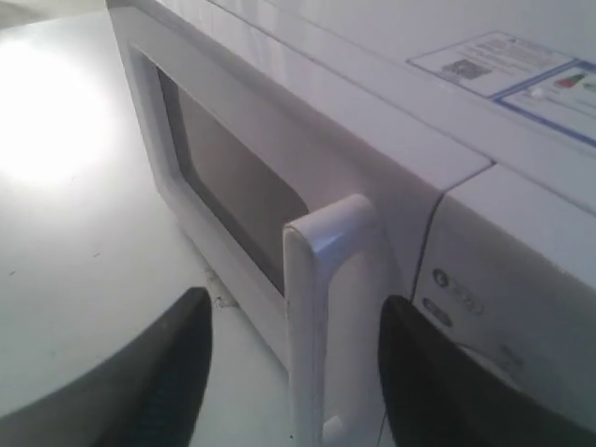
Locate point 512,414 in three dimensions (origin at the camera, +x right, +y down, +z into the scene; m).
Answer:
(0.032, 0.028, 0.071)

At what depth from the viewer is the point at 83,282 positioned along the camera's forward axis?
414 millimetres

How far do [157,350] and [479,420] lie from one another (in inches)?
2.13

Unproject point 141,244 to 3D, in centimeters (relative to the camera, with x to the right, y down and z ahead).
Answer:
(-15.0, 2.0, 44.6)

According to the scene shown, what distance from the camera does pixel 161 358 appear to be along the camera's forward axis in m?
0.08

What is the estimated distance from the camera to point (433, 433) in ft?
0.27

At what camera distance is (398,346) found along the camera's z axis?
101 millimetres

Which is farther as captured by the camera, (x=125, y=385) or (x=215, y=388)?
(x=215, y=388)

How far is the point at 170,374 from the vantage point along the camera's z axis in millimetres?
84

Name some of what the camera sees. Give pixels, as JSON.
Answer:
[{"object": "handle", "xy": [322, 269]}]

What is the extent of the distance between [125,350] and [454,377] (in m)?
0.06

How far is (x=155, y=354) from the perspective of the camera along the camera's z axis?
8.4 cm

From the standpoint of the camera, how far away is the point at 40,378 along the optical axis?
1.155 feet

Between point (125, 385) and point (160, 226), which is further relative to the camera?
point (160, 226)

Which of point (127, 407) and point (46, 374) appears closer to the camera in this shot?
point (127, 407)

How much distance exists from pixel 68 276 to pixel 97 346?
0.09 m

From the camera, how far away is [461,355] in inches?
3.50

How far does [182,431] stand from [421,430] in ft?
0.15
